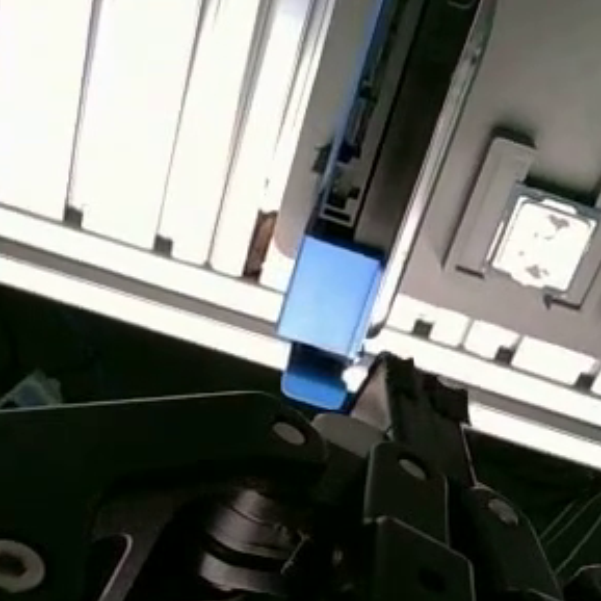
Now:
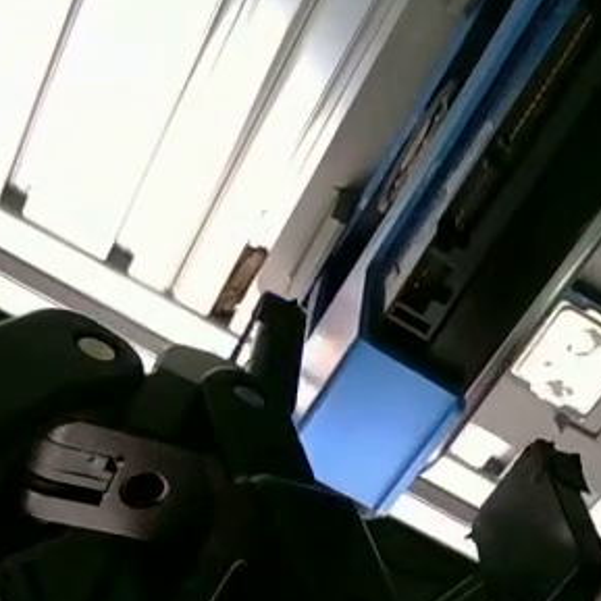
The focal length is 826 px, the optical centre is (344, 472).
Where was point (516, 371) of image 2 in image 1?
[496, 264]
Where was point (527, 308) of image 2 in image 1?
[415, 186]
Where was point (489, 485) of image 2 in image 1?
[504, 371]
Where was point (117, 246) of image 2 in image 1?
[159, 236]
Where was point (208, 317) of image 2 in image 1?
[242, 277]
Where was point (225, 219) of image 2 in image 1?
[238, 194]
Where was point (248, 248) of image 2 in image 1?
[261, 214]
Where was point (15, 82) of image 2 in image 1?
[56, 124]
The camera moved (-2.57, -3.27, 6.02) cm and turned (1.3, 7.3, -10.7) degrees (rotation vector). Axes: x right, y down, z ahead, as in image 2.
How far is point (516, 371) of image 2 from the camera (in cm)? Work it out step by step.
In image 1: (496, 264)
Lens distortion: small
With the camera's turn undone = (496, 264) rotated by (-1.3, -7.3, 10.7) degrees = (422, 309)
Disparity in x = 422 - 516 = -94 px
Pixels from centre = 422 - 344 = 78 px
Depth = (focal length · move right - pixels from centre · move ahead) / disparity = (826 · (-2.57) - 78 · 6.02) / (-94) = (-2122.82 - 469.56) / (-94) = -2592.38 / (-94) = 27.6 cm
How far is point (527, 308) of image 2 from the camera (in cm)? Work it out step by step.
In image 1: (415, 186)
Lens distortion: small
With the camera's turn undone = (415, 186) rotated by (-1.3, -7.3, 10.7) degrees = (359, 217)
Disparity in x = 359 - 527 = -168 px
Pixels from centre = 359 - 344 = 15 px
Depth = (focal length · move right - pixels from centre · move ahead) / disparity = (826 · (-2.57) - 15 · 6.02) / (-168) = (-2122.82 - 90.3) / (-168) = -2213.12 / (-168) = 13.2 cm
